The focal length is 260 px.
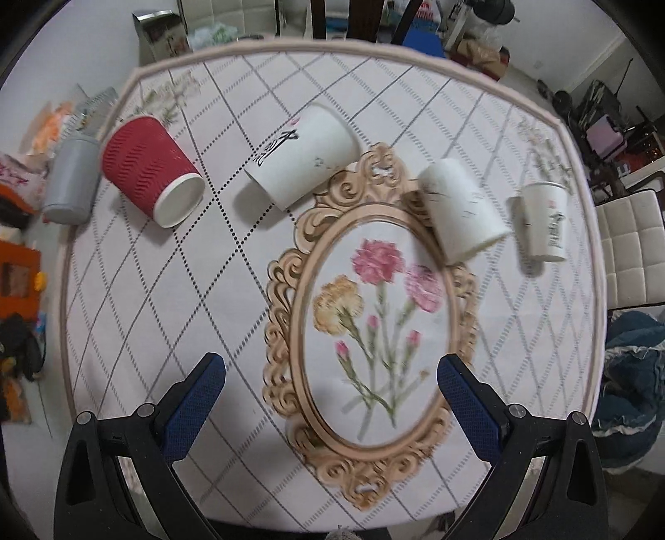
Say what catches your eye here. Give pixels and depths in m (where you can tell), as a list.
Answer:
- patterned white tablecloth (124, 299): 0.221 m
- grey ribbed plastic cup (71, 182)
- red ripple-walled paper cup (150, 168): 0.171 m
- smaller white printed cup (544, 222): 0.219 m

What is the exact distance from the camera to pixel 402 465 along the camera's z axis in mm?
222

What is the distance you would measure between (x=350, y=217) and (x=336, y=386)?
164 millimetres

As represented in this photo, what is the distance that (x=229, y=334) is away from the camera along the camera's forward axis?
227 millimetres

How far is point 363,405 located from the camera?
0.748 ft

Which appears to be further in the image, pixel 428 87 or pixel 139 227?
pixel 428 87

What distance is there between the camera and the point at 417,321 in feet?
0.791

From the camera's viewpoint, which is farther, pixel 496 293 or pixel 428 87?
pixel 428 87

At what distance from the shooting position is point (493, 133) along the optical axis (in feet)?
0.926

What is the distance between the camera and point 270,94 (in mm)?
260

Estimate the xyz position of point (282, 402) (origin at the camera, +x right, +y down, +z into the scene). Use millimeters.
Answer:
(-46, 115, 223)

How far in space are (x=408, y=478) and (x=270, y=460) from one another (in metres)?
0.157

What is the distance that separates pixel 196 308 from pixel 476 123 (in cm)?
44.2

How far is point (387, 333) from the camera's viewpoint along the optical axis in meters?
0.238

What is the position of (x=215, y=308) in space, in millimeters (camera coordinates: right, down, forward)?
(-110, 26, 229)

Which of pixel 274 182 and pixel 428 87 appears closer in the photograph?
pixel 274 182

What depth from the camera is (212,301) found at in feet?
0.752

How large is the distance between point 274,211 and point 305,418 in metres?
0.206
